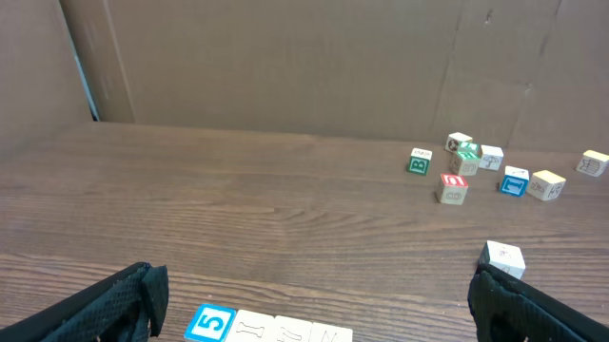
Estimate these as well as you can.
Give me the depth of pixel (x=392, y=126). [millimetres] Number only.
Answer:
607
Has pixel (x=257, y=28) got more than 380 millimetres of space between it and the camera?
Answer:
Yes.
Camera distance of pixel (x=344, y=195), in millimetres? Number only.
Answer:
440
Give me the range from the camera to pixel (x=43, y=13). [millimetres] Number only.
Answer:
558
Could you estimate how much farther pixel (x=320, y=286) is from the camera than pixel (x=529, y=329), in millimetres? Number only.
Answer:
232
